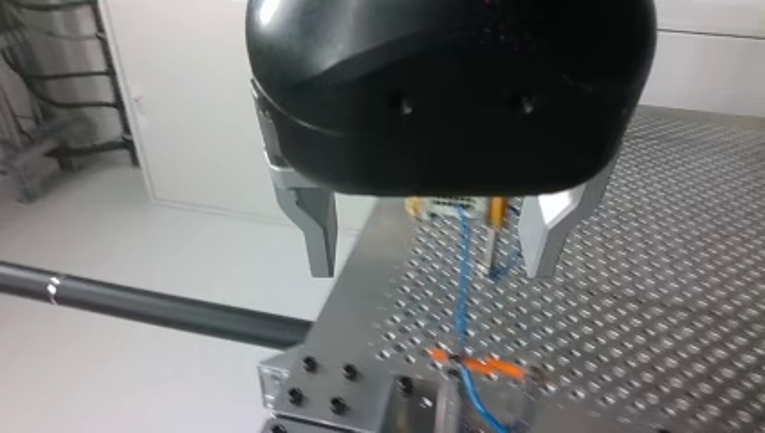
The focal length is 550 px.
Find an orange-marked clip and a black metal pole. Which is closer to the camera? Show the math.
Orange-marked clip: at (489, 365), depth ≈ 41.0 cm
Black metal pole: at (219, 320), depth ≈ 48.6 cm
Comparison: 41.0 < 48.6
Answer: orange-marked clip
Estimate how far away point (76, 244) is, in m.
1.67
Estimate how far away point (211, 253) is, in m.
1.65
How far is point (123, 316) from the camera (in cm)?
50.2
